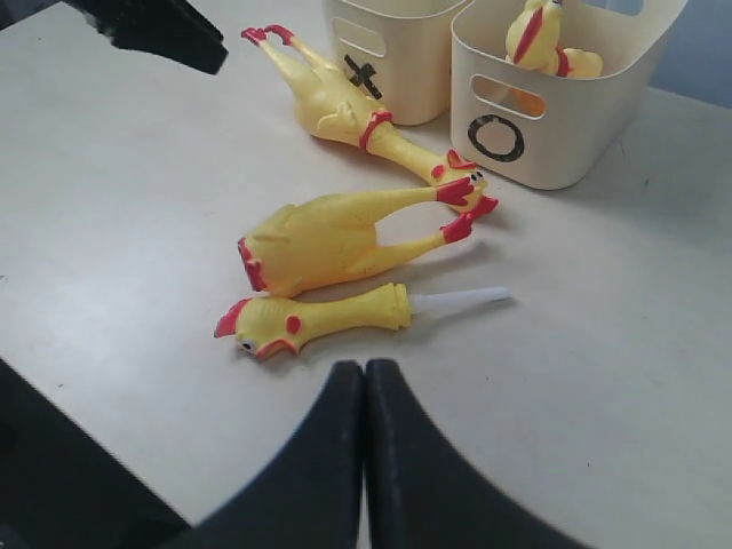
> I need the actual distance from pixel (304, 293) to pixel (335, 398), not the on-screen one. In cm, please.
43.6
> I need the actual distance from pixel (653, 408) to pixel (690, 388), not the on-screen one. In cm, please.
3.8
> I need the actual distance from pixel (241, 379) to pixel (261, 30), not the on-screen one. In cm, please.
42.0
> What's the range from the camera to pixel (304, 293), in cm?
53.0
> Find the depth of pixel (335, 398). In cm, please.
9.7
> Between pixel (261, 30) and pixel (690, 388), which is nearer the lens?
pixel (690, 388)
> please estimate depth for pixel (74, 222)
In cm, please.
60.9
